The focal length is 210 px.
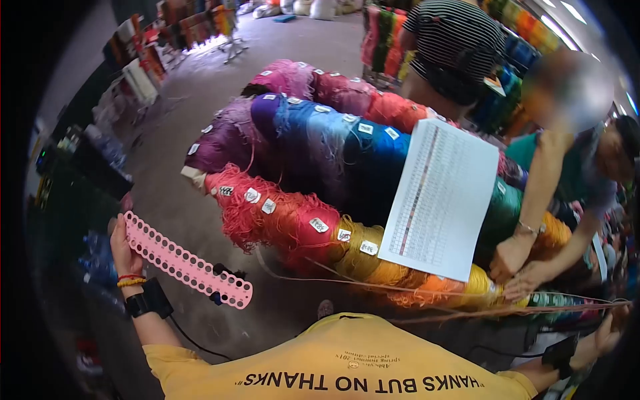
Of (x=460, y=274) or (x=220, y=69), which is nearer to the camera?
(x=460, y=274)

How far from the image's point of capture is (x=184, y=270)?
26.8cm

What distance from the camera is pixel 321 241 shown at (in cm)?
35.5

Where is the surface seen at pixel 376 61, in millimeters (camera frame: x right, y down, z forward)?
(331, -1206, 1391)

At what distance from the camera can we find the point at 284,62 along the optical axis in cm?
48.5

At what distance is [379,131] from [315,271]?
70.9 cm

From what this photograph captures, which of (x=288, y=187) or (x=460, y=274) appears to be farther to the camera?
(x=288, y=187)

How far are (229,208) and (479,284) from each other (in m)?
0.544

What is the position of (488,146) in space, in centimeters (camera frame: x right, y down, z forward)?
(32.9, -12.7, 34.4)

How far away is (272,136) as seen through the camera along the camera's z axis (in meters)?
0.435

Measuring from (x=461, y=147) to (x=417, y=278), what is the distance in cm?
27.9

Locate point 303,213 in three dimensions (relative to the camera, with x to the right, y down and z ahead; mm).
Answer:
(-60, 14, 369)

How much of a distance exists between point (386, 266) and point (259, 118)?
0.409 metres

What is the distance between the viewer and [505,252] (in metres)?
0.329

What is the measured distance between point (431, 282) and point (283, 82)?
0.610m

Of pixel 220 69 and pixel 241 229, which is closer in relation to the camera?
pixel 241 229

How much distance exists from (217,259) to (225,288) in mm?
1190

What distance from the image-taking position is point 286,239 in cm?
38.2

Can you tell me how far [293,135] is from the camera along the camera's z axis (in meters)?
0.412

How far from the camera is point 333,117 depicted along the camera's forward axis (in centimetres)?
39.8

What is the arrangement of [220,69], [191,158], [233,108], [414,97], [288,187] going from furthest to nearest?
1. [220,69]
2. [414,97]
3. [288,187]
4. [233,108]
5. [191,158]

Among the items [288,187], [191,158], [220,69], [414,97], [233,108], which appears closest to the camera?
[191,158]

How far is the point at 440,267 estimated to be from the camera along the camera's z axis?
35.0 cm
